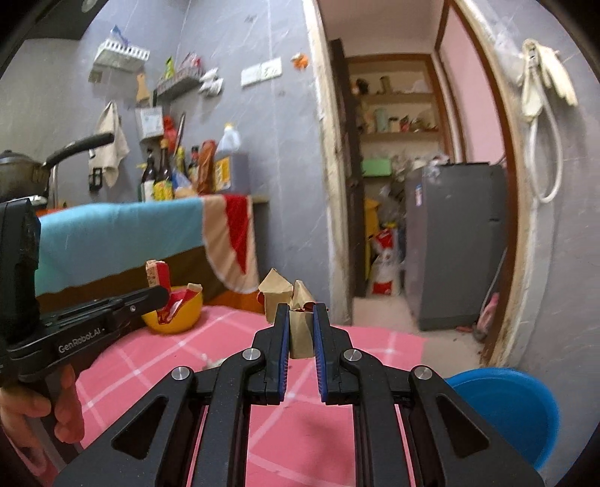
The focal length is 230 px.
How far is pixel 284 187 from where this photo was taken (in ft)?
2.491

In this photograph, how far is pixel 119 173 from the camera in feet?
2.229

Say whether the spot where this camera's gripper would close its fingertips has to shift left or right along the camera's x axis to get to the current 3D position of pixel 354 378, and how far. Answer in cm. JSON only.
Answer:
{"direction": "right", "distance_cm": 1.8}

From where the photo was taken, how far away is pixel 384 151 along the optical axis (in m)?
1.755

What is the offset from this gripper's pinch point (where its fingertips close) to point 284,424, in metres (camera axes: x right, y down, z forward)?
(-0.016, 0.147, 0.062)

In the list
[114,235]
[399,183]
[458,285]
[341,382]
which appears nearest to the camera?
[341,382]

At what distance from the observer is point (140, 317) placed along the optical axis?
37.6 centimetres

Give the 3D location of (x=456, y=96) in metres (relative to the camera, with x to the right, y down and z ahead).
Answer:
(1.219, -1.181, 1.145)

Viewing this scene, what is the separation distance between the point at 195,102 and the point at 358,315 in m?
1.463

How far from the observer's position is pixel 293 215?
77.0cm

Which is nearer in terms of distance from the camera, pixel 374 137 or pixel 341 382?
pixel 341 382

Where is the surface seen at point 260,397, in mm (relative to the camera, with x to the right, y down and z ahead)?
(-12, 47, 62)

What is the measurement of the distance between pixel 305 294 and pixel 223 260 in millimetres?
499

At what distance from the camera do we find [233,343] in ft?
1.162

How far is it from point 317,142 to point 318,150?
3.0 centimetres

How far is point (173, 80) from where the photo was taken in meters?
0.703

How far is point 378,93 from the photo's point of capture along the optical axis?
5.133 feet

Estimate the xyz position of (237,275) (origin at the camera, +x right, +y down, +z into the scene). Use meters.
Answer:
(-0.170, 0.071, 0.633)

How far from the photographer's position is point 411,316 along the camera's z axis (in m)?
1.230

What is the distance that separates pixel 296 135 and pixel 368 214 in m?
0.998

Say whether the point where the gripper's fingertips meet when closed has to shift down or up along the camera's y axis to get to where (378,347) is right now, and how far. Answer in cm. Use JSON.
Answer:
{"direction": "down", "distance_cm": 10.5}

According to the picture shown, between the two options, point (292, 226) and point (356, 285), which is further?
point (356, 285)

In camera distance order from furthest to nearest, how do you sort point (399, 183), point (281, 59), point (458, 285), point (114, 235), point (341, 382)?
1. point (399, 183)
2. point (458, 285)
3. point (281, 59)
4. point (114, 235)
5. point (341, 382)

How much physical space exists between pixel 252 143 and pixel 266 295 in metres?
0.760

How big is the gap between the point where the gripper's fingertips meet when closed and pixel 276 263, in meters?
0.706

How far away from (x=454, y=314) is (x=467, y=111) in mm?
1377

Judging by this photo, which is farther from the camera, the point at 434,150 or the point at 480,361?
the point at 434,150
